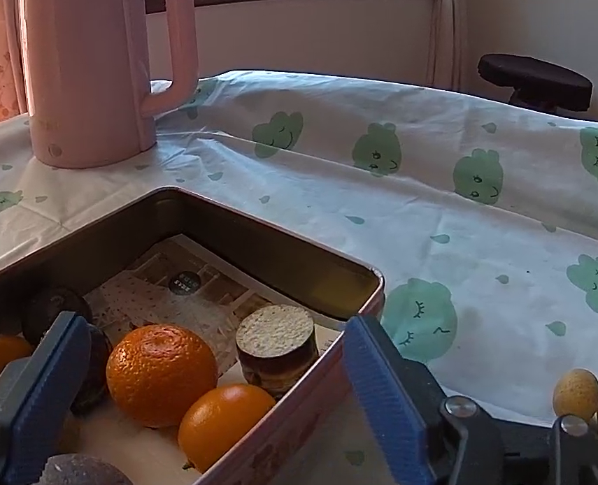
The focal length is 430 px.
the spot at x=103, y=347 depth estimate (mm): 172
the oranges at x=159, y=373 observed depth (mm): 153
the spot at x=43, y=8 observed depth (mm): 293
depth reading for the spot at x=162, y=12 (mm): 1057
